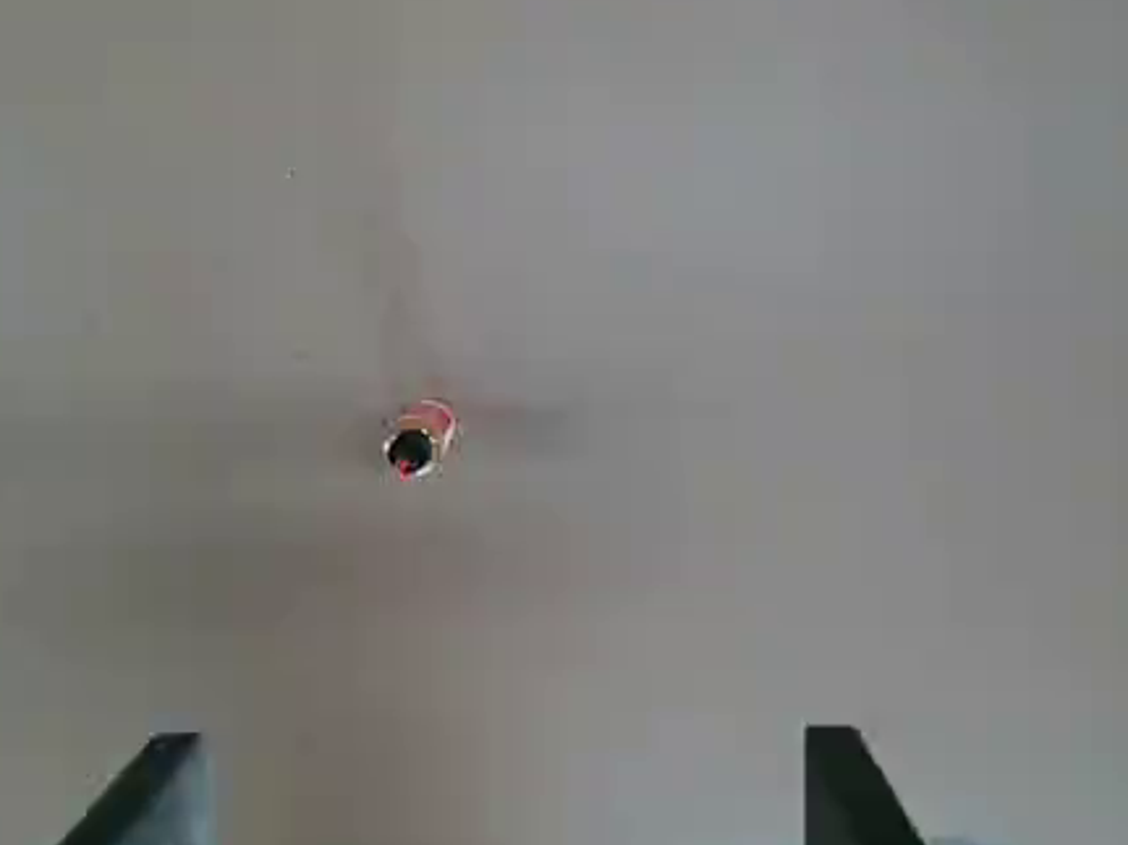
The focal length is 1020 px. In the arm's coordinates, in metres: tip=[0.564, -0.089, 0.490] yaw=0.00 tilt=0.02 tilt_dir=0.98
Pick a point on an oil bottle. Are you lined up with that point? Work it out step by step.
Oil bottle: at (414, 443)
Going straight down, the gripper lands at: (550, 393)
Offset right in the picture ≈ -0.075 m
Offset up in the picture ≈ -0.018 m
Picture right, in the arm's axes = (cos(yaw), sin(yaw)) = (cos(0.00), sin(0.00)) = (1.000, 0.000)
Picture up, in the arm's axes = (-sin(yaw), cos(yaw)) = (0.000, 1.000)
Move = offset right × picture right + offset up × picture up = -0.075 × (1.000, 0.000) + (-0.018) × (0.000, 1.000) = (-0.075, -0.018) m
Goal = tip + move = (0.564, -0.089) + (-0.075, -0.018) = (0.489, -0.107) m
Distance to move = √((-0.075)² + (-0.018)²) = 0.077 m
Lined up (within 0.02 m)? 0.077 ≥ 0.02, so no
